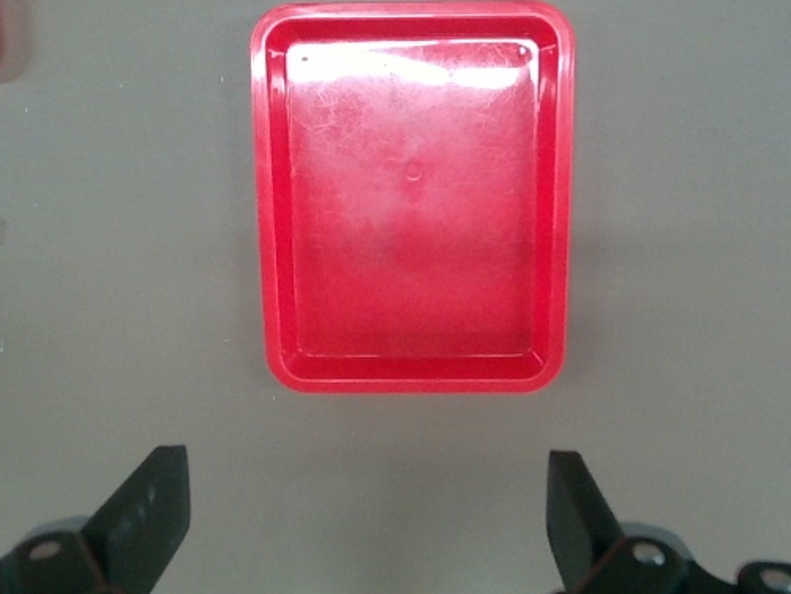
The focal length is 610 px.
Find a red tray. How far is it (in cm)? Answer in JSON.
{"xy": [412, 120], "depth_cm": 53.1}
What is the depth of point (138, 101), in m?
0.54
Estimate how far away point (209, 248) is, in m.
0.56
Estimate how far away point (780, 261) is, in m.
0.55
